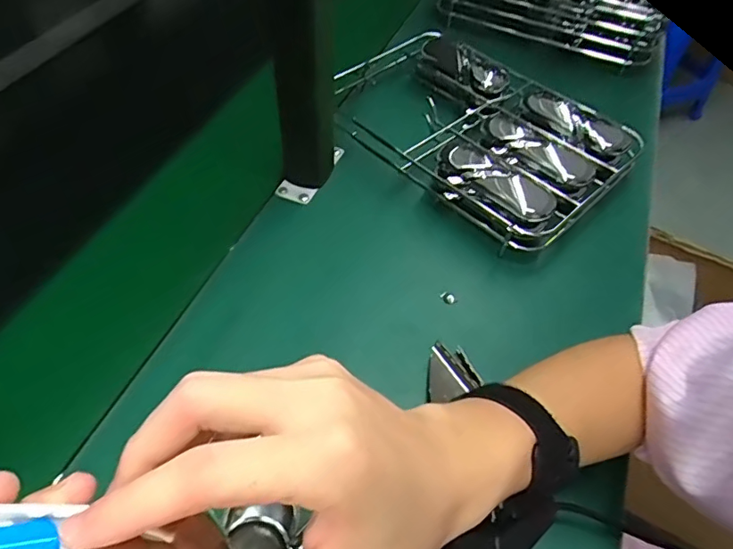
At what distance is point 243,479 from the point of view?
0.161 metres

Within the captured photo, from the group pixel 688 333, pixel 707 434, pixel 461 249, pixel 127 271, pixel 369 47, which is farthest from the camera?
pixel 369 47

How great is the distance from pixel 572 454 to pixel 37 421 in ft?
2.387

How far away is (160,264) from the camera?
0.749 m

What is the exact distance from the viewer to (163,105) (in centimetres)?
179.6

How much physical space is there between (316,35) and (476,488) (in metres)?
0.374

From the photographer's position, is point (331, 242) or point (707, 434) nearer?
point (707, 434)

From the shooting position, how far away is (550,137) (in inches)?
23.66

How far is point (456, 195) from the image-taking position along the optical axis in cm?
53.9

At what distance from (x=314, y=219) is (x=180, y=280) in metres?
0.294

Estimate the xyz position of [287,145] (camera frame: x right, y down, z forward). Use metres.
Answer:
(-0.082, -0.134, 0.540)

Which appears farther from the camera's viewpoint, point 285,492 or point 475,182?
point 475,182

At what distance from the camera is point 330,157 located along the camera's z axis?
1.887 feet

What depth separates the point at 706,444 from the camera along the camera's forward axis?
283 millimetres

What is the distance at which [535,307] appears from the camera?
628mm

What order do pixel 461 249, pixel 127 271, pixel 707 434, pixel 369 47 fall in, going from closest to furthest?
pixel 707 434, pixel 461 249, pixel 127 271, pixel 369 47

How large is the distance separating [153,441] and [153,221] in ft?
2.012

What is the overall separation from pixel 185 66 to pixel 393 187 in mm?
1365

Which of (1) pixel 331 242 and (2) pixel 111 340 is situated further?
(2) pixel 111 340

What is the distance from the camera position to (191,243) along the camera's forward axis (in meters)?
0.745

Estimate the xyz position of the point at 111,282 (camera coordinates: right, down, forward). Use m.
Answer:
(-0.363, 0.011, 0.740)

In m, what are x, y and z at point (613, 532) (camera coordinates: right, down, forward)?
(0.175, 0.183, 0.370)

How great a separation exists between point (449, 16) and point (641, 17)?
27.8cm
